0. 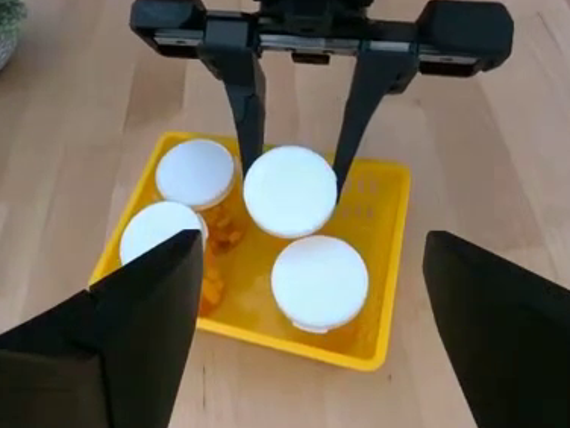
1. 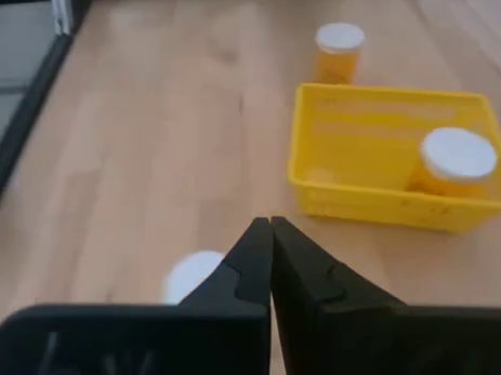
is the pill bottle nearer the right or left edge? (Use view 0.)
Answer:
Left.
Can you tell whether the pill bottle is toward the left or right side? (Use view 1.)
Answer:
Right.
